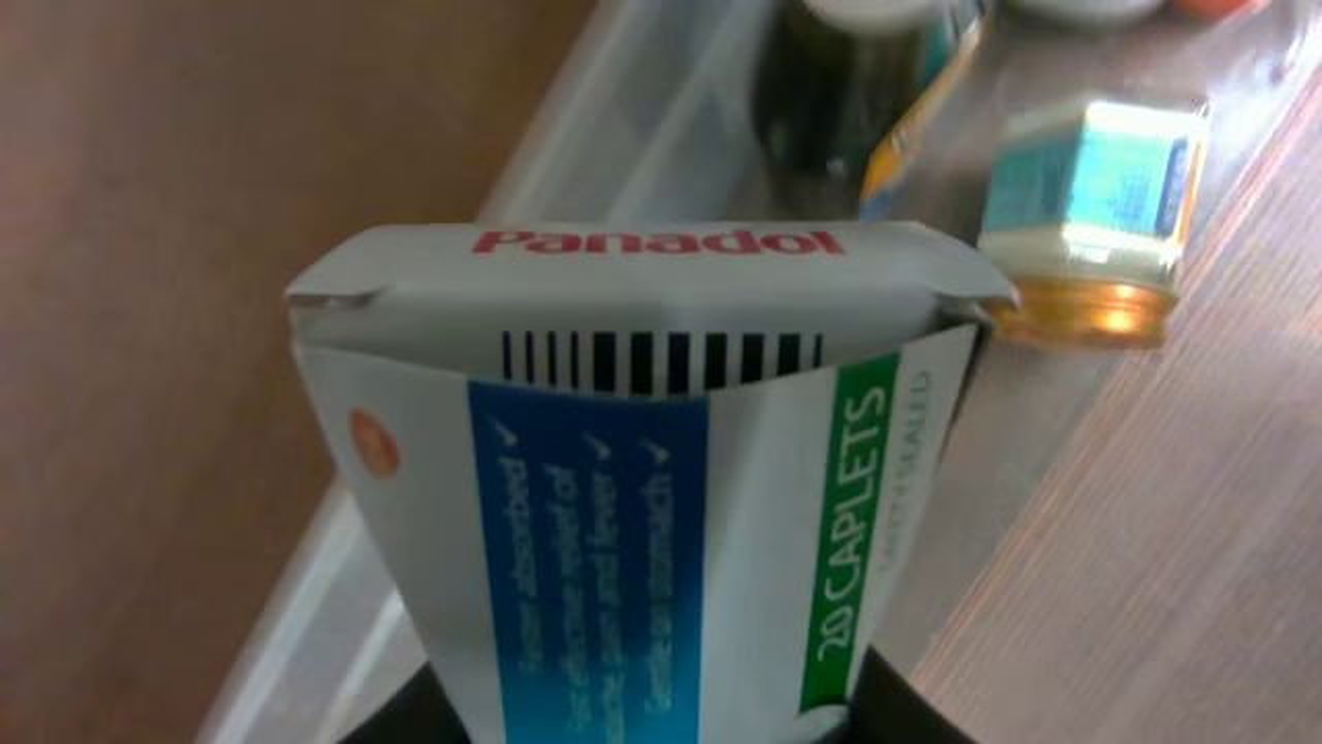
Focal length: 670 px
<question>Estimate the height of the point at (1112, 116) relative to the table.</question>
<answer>44 mm</answer>
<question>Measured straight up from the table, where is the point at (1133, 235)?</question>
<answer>44 mm</answer>
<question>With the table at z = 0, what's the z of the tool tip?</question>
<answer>104 mm</answer>
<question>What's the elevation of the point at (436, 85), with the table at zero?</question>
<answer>0 mm</answer>
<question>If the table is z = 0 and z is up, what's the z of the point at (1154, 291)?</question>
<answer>42 mm</answer>
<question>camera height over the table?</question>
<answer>198 mm</answer>
